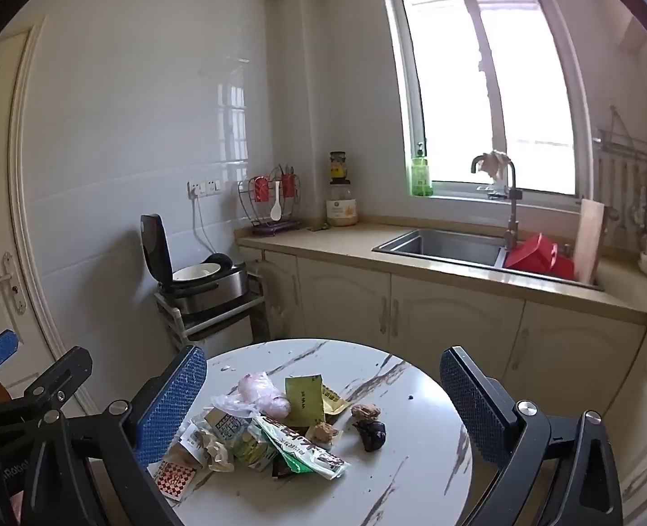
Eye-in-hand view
1. distance camera pixel (x=384, y=140)
1.377 metres.
2. Distance of pixel (x=249, y=308) relative to pixel (x=408, y=49)?
1.660 metres.
3. quick q: pixel (x=408, y=49) under 0.8 metres from the cam?
No.
4. Pixel (x=497, y=378): how much farther than pixel (x=448, y=462)?
0.423 metres.
5. Hey, which is nearer the camera, pixel (x=481, y=423) or pixel (x=249, y=308)?
Pixel (x=481, y=423).
6. How far away does pixel (x=195, y=276) sit from the point where this was shot?
1.102 metres.
7. Calculate the distance from pixel (x=497, y=378) to pixel (x=481, y=423).
0.887 metres.
